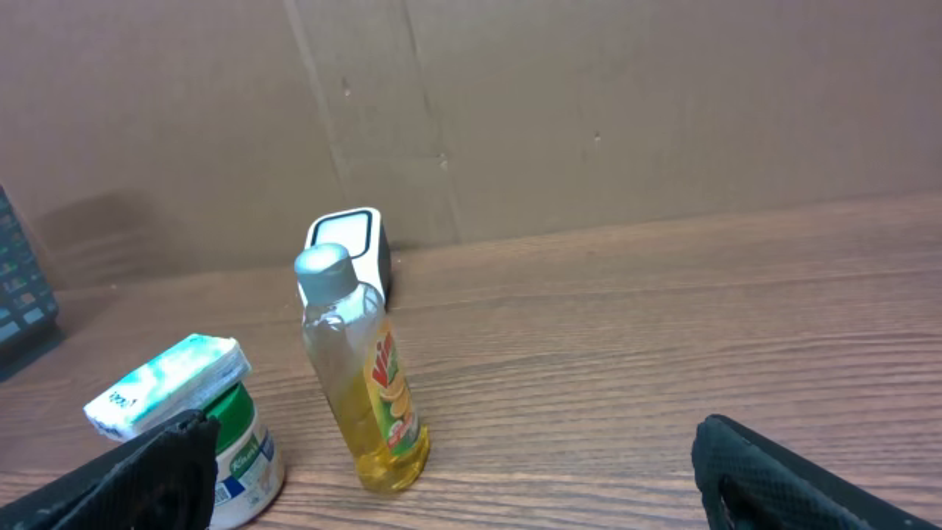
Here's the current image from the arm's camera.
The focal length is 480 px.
Q: The bottle at (345, 326) sideways from the fingers: how far?
A: 6.7 cm to the left
